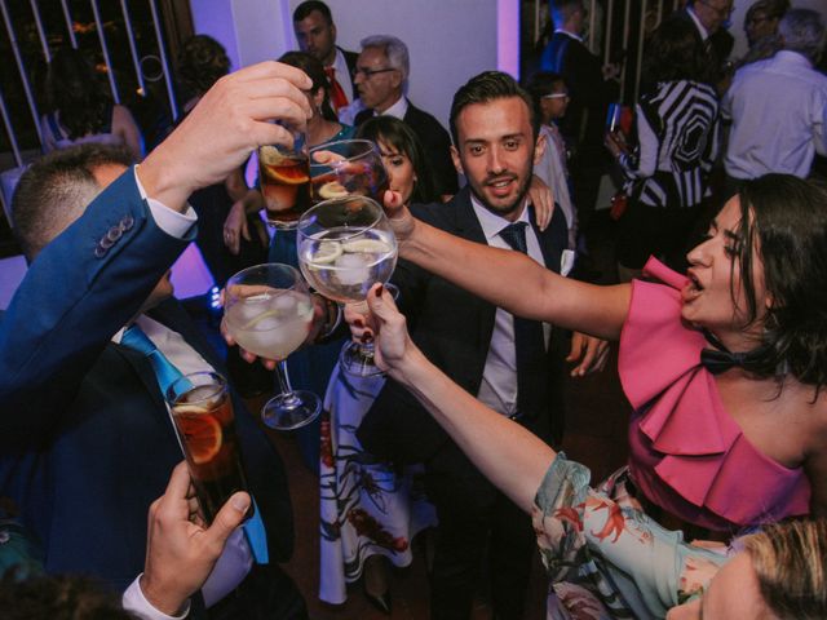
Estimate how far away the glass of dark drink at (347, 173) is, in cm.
138.6
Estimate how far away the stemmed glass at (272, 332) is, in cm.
149.3
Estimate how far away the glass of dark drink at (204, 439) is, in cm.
112.0
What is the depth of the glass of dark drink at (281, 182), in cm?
130.8
